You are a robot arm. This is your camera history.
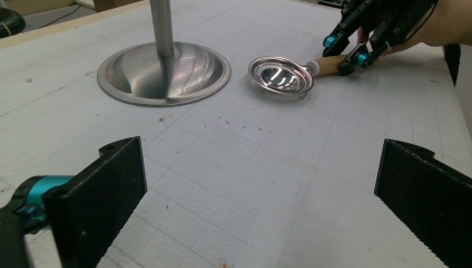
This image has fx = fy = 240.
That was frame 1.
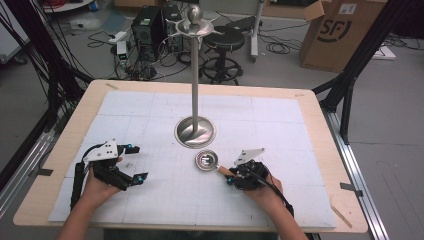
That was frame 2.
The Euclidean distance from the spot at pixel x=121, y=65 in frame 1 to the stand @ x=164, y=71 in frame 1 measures 5.1 centimeters.
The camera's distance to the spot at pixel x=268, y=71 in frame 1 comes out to 28.1 centimeters.
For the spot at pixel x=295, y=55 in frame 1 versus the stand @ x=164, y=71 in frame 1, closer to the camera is the stand @ x=164, y=71 in frame 1.
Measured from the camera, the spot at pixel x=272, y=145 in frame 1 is 20.4 centimeters away.
